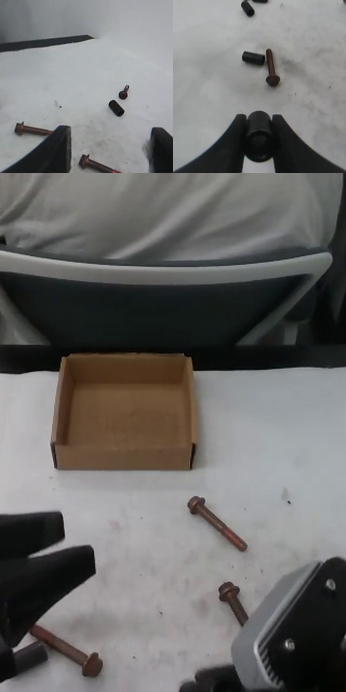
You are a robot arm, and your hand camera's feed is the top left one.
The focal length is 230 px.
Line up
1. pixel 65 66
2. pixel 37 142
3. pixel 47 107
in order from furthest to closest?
pixel 65 66 > pixel 47 107 > pixel 37 142

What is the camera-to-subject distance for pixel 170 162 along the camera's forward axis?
0.090 m

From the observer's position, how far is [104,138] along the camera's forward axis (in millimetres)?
372

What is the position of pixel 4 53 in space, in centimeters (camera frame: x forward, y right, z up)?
(55.0, -18.9, 7.7)

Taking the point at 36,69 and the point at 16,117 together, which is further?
the point at 36,69

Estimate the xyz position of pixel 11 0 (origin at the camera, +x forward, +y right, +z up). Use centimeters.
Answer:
(107.9, -33.9, 39.3)

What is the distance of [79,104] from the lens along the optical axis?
0.440 m

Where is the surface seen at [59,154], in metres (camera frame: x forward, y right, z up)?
(0.100, -0.012, -0.029)

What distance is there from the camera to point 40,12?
991mm

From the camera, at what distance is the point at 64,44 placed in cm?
71.9

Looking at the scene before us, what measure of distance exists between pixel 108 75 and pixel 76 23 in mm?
379

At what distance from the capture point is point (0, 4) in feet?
3.733

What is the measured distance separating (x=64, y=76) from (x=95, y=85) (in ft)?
0.243

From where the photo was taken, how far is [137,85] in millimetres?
592

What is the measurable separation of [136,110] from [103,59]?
26.5 centimetres

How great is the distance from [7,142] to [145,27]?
1.873 feet

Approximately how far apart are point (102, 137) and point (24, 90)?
172 mm

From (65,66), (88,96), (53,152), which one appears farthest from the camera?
(65,66)

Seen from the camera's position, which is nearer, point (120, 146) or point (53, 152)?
point (53, 152)

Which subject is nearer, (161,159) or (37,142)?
(161,159)

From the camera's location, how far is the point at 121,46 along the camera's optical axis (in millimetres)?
801

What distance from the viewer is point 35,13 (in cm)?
101.1

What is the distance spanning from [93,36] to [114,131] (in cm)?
53.6
